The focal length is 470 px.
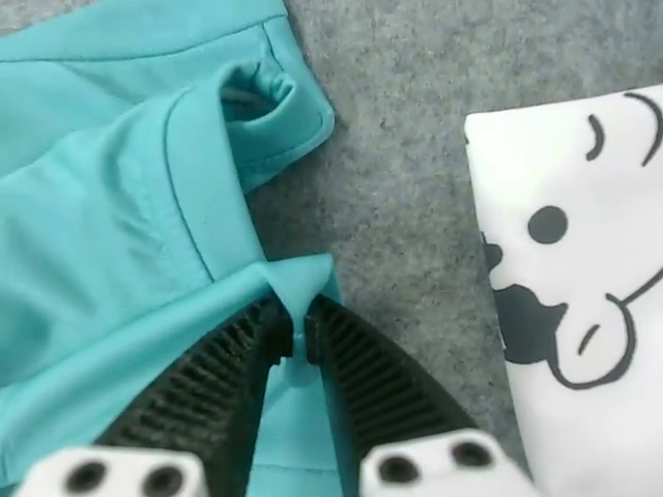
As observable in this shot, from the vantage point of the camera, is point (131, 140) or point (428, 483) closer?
point (428, 483)

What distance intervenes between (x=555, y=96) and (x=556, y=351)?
0.075m

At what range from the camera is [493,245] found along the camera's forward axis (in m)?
0.129

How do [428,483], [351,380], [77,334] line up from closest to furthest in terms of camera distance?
[428,483], [351,380], [77,334]

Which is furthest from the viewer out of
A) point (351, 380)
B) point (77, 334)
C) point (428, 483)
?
point (77, 334)

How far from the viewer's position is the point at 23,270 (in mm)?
141

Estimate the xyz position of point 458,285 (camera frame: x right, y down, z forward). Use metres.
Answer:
(0.041, 0.013, 0.144)

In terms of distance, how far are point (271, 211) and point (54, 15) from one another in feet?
0.329

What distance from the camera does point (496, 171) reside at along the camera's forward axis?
0.124 meters

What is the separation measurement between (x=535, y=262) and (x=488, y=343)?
3.2 cm

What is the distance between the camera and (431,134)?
146mm

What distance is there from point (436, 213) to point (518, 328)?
0.041 metres

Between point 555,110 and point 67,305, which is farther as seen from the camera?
point 67,305

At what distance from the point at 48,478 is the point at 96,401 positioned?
0.072 m

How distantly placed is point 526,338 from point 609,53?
89 mm

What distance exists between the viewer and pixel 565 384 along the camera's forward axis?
0.416ft

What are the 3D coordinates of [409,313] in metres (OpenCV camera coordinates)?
(0.026, 0.022, 0.145)

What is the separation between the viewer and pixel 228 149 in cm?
12.6

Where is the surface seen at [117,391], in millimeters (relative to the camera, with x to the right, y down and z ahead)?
(-60, 43, 137)

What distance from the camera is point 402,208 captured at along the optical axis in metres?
0.146

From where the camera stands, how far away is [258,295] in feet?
0.422

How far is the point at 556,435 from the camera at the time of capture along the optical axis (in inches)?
5.05

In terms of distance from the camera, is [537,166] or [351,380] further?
[537,166]
